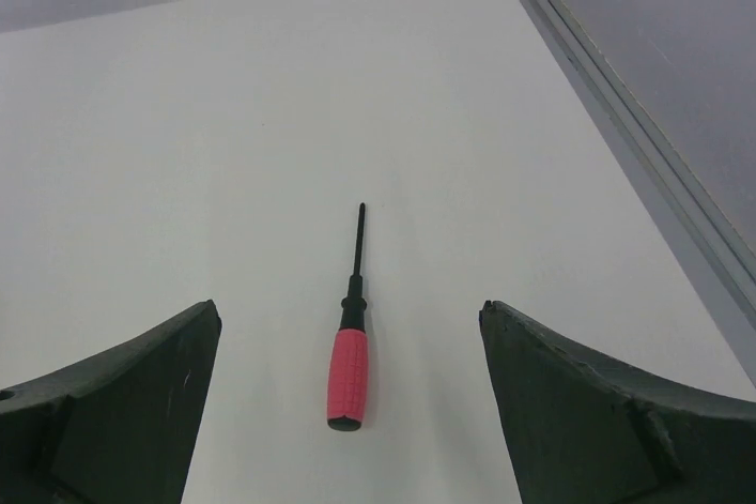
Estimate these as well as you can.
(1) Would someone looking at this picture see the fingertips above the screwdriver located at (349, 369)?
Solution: yes
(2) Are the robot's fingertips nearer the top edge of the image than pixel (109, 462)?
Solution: yes
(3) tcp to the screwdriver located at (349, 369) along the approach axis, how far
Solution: 1.3 inches
